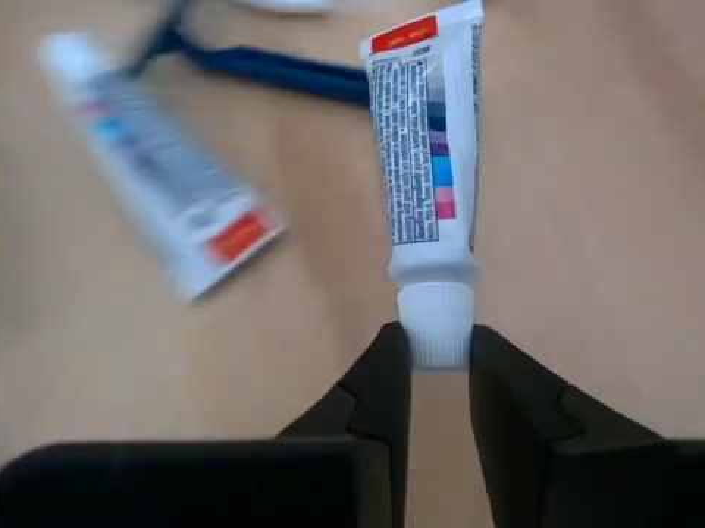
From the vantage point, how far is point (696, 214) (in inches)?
5.41

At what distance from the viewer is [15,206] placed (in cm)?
17.7

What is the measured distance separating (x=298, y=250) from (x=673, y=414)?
0.392ft

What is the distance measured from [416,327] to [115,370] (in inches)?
4.08

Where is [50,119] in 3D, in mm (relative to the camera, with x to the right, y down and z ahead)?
(-111, -54, 187)

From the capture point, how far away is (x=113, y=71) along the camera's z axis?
163 millimetres

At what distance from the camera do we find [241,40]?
18.5 cm

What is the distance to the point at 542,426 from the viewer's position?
6.0 cm

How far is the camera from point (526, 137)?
15.4 cm

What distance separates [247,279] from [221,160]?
4.5 centimetres

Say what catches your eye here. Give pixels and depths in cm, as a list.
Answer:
- small white toothpaste tube [426, 140]: 10.3 cm

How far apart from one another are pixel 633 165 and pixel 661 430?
0.082 meters

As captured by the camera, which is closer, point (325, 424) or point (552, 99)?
point (325, 424)

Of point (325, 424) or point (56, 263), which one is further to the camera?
point (56, 263)

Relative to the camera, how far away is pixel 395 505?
0.234 ft

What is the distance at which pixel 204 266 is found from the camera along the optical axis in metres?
0.152

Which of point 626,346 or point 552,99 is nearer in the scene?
point 626,346

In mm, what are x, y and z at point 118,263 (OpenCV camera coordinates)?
(-77, 0, 164)
